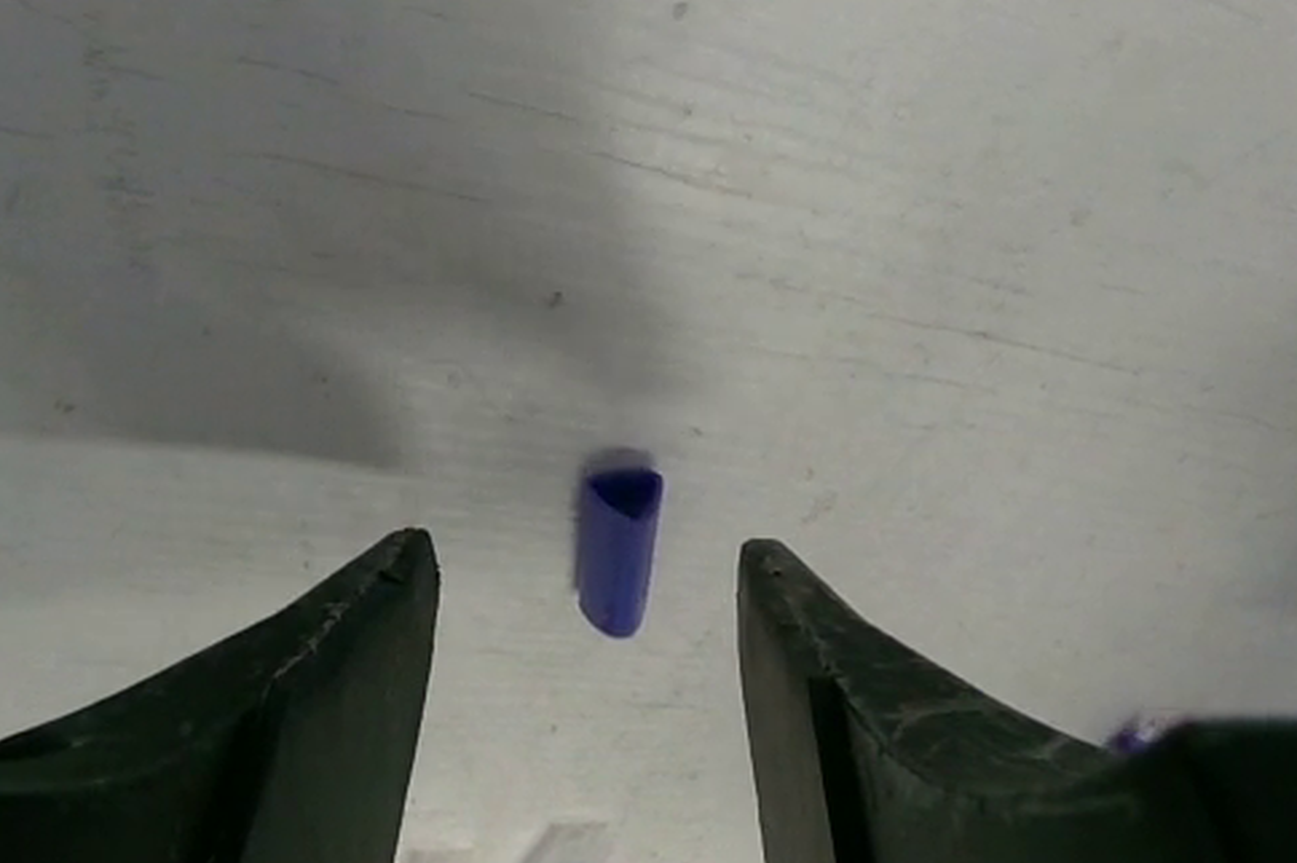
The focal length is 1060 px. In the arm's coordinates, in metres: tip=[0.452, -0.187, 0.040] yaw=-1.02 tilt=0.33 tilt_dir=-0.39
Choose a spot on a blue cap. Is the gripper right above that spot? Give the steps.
Blue cap: at (620, 553)
Going straight down, the gripper lands at: (547, 457)
Gap right in the image ≈ 0.009 m
Gap up in the image ≈ -0.015 m
Image right, in the arm's axes = (cos(yaw), sin(yaw)) = (cos(-1.02), sin(-1.02)) = (0.523, -0.852)
Image up, in the arm's axes = (-sin(yaw), cos(yaw)) = (0.852, 0.523)
Move = gap right × image right + gap up × image up = 0.009 × (0.523, -0.852) + (-0.015) × (0.852, 0.523) = (-0.008, -0.016) m
New position = tip + move = (0.452, -0.187) + (-0.008, -0.016) = (0.444, -0.203) m
Distance to move = √((-0.008)² + (-0.016)²) = 0.018 m
Lined up (within 0.02 m)? 0.018 < 0.02, so yes
